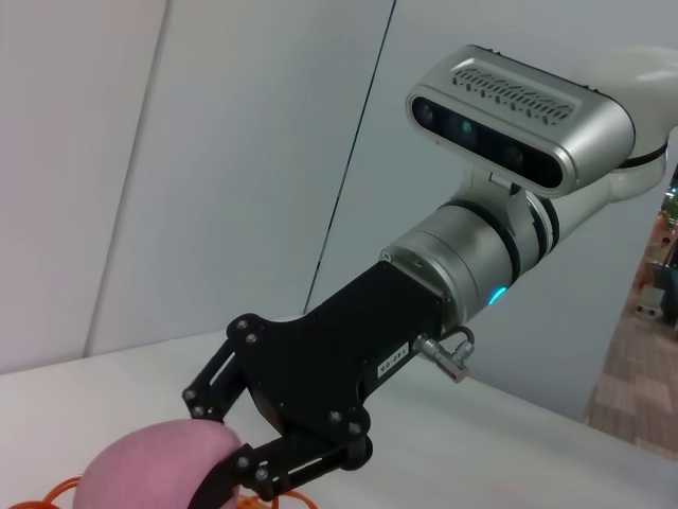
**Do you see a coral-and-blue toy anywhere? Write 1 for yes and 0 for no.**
0

**What distance is point [656, 319] from the camera at in inches? Say it as you would aloud.**
Two hundred fifty-five inches.

**Check: point [212, 25] nearer than 40 inches to camera? Write 1 for yes and 0 for no.**
1

